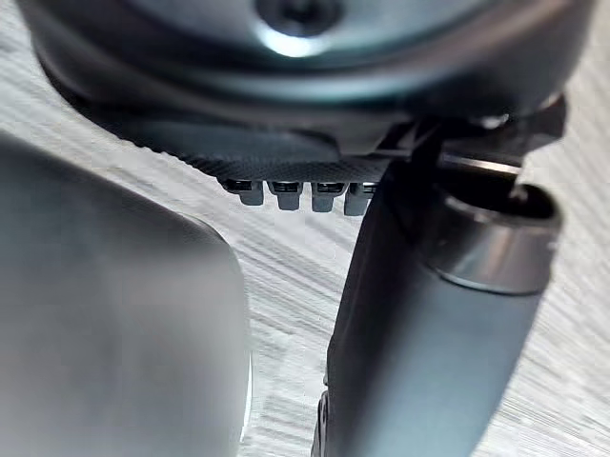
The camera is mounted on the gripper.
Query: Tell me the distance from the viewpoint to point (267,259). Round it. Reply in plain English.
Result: Point (267,259) lies at roughly 64 centimetres from the camera.
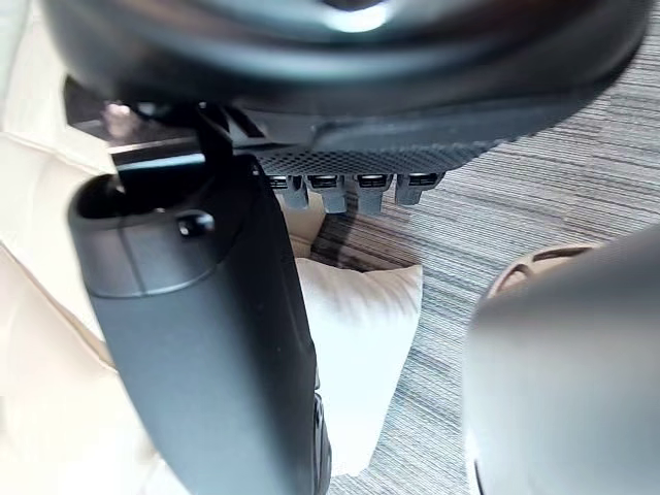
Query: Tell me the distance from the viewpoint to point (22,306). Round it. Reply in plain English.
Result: Point (22,306) lies at roughly 49 centimetres from the camera.
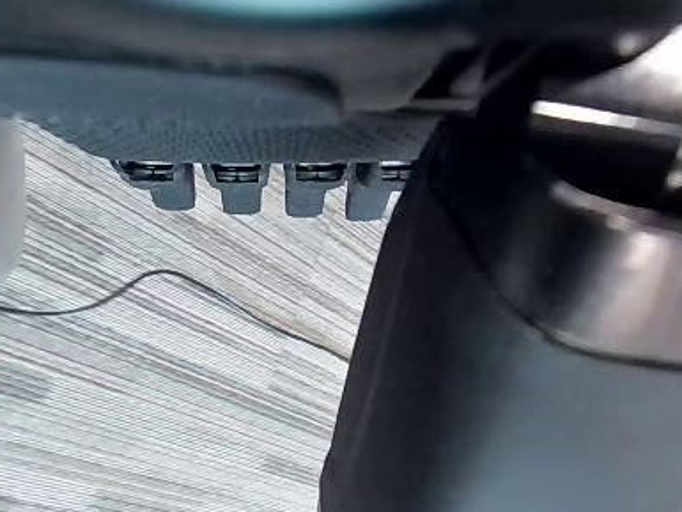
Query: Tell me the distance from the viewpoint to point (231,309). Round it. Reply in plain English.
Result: Point (231,309) lies at roughly 76 centimetres from the camera.
